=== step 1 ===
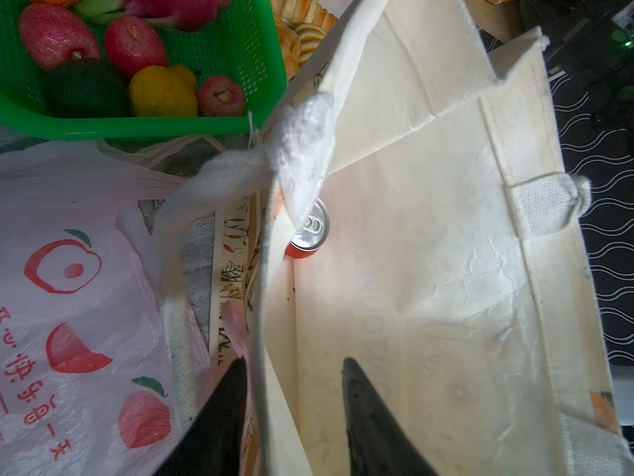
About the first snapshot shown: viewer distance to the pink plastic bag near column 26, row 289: 23.0 centimetres
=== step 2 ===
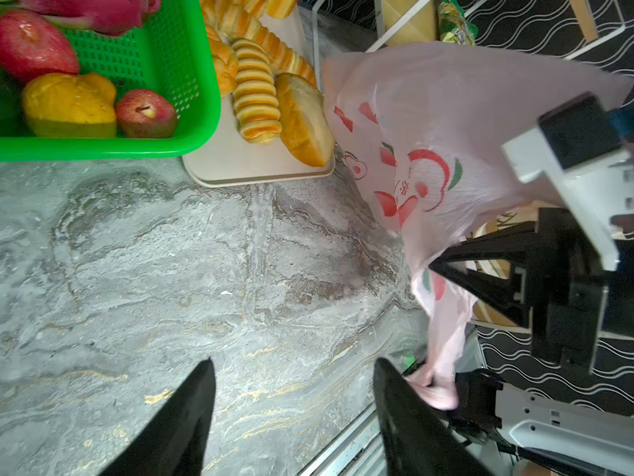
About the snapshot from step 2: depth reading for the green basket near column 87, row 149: 19.4 centimetres
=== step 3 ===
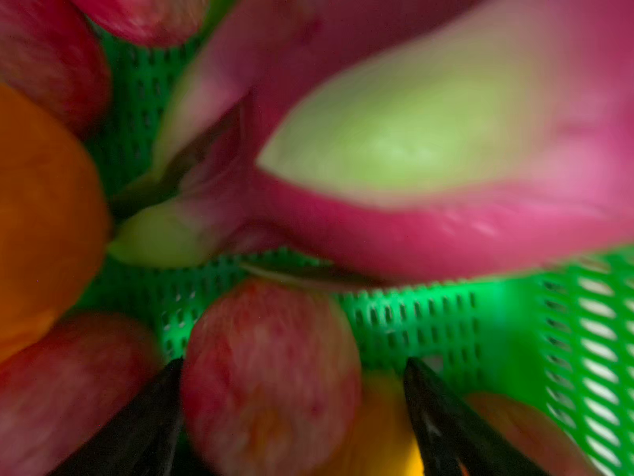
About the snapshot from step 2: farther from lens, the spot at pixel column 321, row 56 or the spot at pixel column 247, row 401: the spot at pixel column 321, row 56
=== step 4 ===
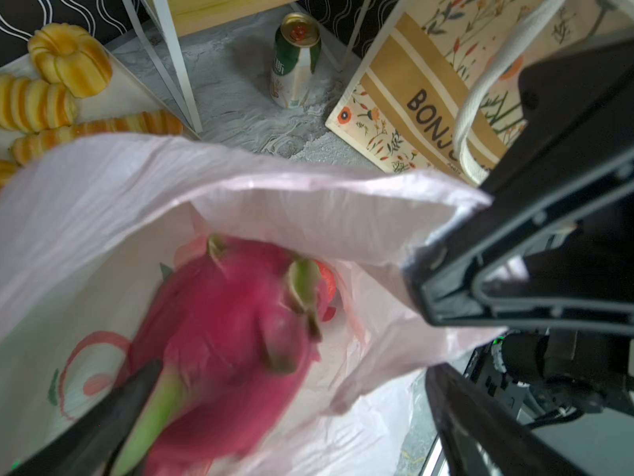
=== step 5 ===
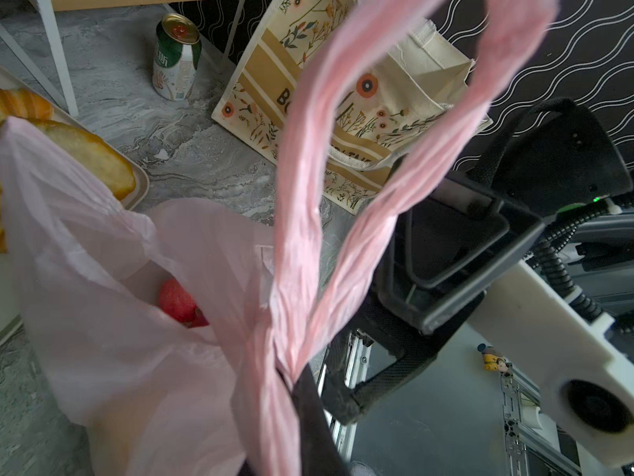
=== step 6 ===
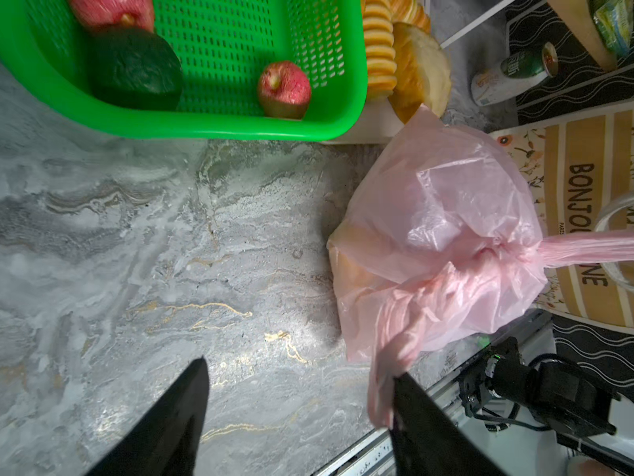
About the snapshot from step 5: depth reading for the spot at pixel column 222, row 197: 44.9 centimetres
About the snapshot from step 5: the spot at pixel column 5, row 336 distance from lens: 25.6 centimetres
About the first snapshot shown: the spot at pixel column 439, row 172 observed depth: 22.3 centimetres
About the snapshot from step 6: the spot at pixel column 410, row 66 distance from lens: 37.4 centimetres
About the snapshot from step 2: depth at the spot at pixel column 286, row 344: 38.6 centimetres
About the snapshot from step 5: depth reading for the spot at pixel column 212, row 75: 52.0 centimetres
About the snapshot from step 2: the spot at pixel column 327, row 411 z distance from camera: 41.4 centimetres
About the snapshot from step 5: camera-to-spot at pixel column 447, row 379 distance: 61.5 centimetres
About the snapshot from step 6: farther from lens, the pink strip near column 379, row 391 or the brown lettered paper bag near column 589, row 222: the brown lettered paper bag
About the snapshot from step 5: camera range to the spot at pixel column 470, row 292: 9.7 centimetres
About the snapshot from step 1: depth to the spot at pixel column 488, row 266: 22.2 centimetres
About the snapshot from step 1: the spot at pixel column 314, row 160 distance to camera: 8.1 centimetres
